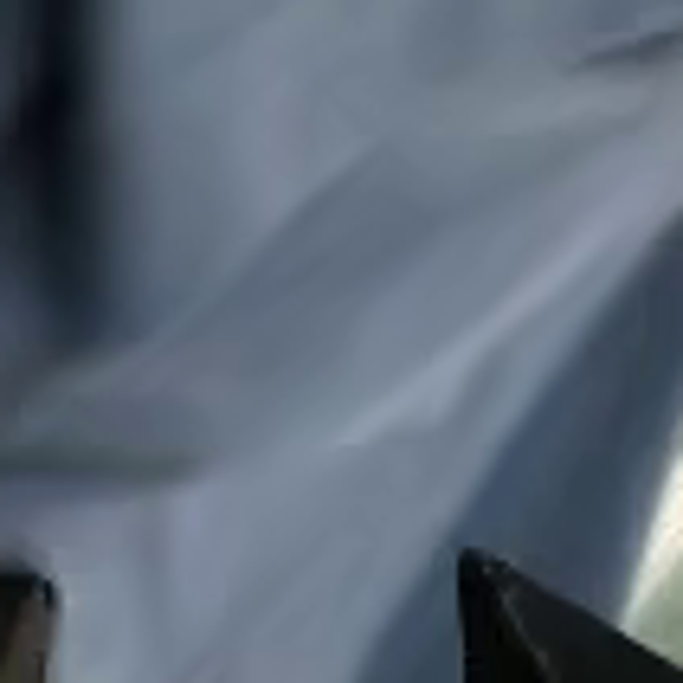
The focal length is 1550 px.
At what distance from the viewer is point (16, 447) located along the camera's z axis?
16.9cm

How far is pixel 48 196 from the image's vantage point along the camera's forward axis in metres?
0.15

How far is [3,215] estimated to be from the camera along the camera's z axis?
0.485 ft

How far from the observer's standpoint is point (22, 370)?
0.16m

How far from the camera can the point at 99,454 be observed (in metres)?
0.18
